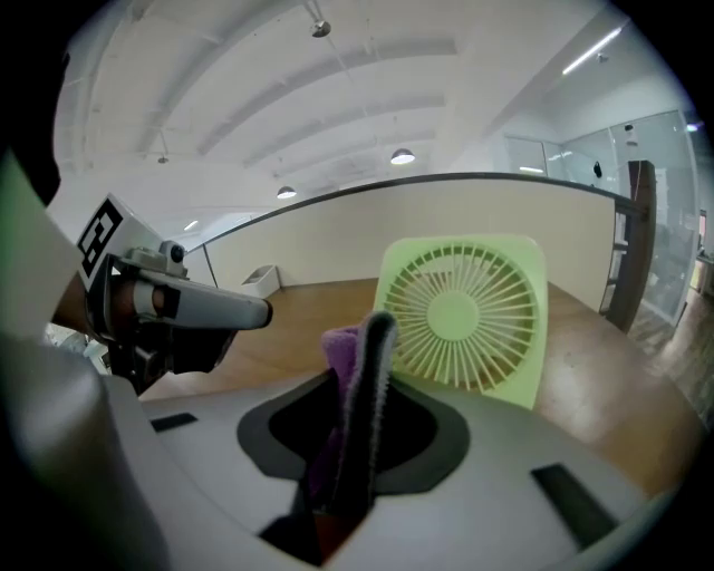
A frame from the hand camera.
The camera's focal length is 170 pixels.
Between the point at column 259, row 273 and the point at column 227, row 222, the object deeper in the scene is the point at column 227, row 222.
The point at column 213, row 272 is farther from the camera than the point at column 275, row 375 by 49 centimetres.
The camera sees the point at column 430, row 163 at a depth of 408 centimetres.
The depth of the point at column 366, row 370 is 8 centimetres.
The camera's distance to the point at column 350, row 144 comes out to 364 centimetres.
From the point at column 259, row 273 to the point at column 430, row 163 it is 561 centimetres.
